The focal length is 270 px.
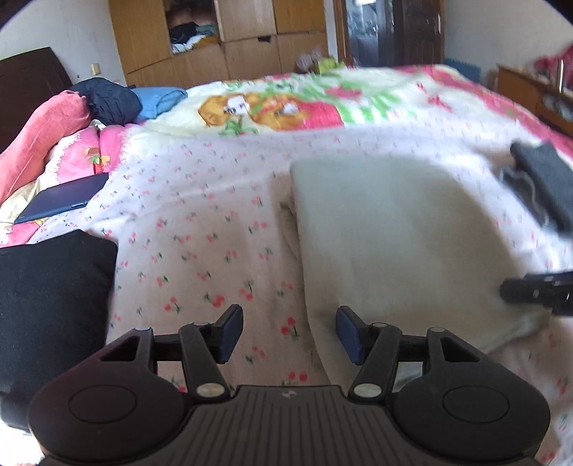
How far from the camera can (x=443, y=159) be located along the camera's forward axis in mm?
341

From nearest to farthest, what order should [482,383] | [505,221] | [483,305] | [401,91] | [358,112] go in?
[482,383]
[483,305]
[505,221]
[358,112]
[401,91]

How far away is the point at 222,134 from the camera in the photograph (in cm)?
54.4

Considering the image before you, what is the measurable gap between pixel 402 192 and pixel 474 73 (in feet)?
7.792

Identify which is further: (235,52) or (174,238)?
(235,52)

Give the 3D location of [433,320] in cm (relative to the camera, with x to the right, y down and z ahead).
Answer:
(9.1, 4.5, 14.6)

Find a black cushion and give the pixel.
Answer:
[50, 305]

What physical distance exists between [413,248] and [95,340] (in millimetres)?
266

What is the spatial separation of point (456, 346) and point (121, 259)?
1.011ft

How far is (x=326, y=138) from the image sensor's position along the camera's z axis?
43.2 cm

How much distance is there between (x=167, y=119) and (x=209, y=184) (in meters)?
0.491

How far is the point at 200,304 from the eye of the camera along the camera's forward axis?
205mm

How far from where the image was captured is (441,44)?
1.514m

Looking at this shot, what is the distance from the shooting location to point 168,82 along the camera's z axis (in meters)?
1.677

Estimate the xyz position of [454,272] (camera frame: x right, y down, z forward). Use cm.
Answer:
(12.1, 1.8, 16.7)

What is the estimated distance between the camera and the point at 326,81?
0.809m

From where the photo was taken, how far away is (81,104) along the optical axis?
54.4 cm

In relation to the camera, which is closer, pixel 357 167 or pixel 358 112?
pixel 357 167
